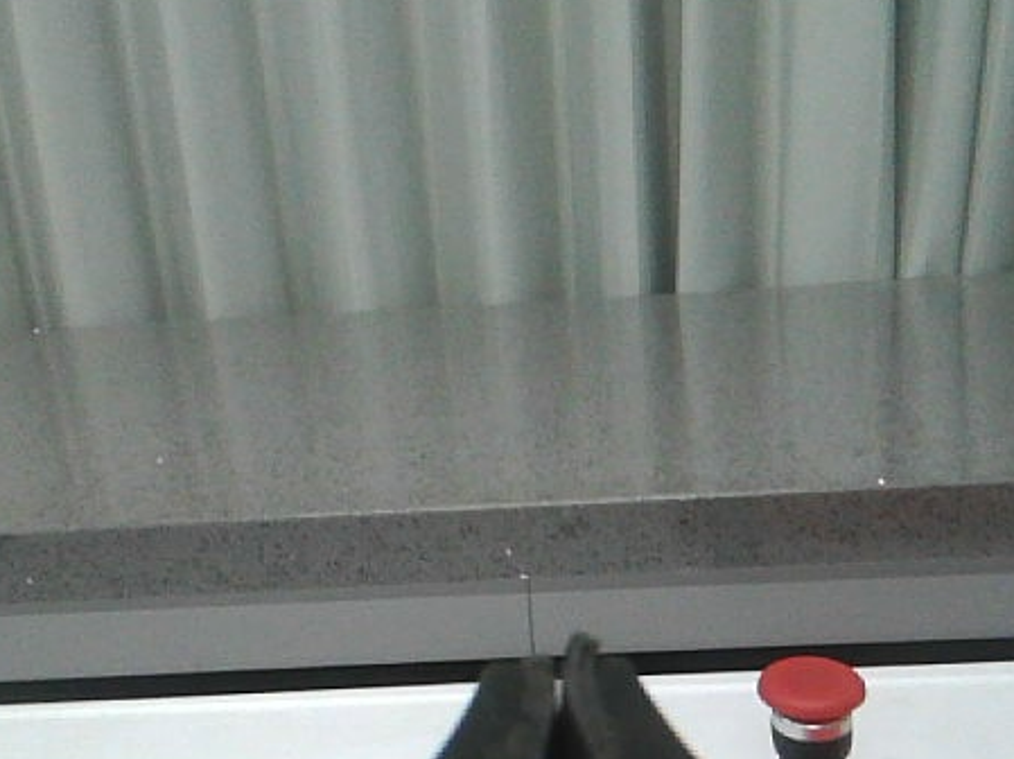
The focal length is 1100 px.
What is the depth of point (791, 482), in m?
0.542
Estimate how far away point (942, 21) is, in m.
1.023
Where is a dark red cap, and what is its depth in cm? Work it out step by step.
Position in the image: (811, 690)
Edges: (759, 690), (863, 690)
Size in pixels = 863 - 759 = 104 px
True size ≈ 3.6 cm
Distance from the camera = focal length * true size / size in pixels = 1100 * 3.6 / 104 = 38.1 cm
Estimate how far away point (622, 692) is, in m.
0.112
